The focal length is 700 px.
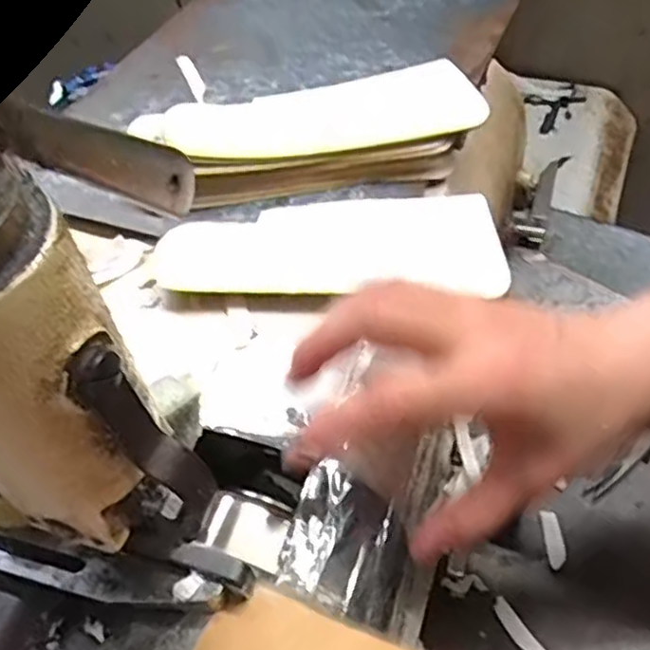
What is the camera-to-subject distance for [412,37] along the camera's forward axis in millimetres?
503

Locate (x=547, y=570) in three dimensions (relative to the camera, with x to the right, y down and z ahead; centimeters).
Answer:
(12.4, 13.7, 39.4)

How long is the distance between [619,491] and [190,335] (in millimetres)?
272

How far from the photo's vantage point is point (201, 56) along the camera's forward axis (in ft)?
1.65

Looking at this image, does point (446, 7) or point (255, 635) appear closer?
point (255, 635)

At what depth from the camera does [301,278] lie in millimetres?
351

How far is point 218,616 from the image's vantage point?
0.836 feet

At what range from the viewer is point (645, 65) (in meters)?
0.68

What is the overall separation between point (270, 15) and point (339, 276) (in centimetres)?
28.9

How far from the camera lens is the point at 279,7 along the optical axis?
0.55 m

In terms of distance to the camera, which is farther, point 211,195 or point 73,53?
point 73,53

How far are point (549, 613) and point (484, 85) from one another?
0.32 meters

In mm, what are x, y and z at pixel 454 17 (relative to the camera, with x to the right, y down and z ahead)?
(94, -225, 516)

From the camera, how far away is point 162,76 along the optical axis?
0.49 m

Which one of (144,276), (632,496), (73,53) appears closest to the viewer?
(144,276)

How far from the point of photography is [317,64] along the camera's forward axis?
19.19 inches

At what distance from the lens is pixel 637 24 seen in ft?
2.12

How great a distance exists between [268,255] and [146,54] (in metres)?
0.25

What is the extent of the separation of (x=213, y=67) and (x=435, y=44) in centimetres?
15.6

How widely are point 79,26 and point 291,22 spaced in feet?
1.31

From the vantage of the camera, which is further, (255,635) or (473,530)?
(473,530)

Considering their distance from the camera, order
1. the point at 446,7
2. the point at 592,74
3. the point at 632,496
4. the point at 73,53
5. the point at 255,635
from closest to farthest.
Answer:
the point at 255,635 < the point at 632,496 < the point at 446,7 < the point at 592,74 < the point at 73,53

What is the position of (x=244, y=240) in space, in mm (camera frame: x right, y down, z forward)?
(-43, -45, 372)
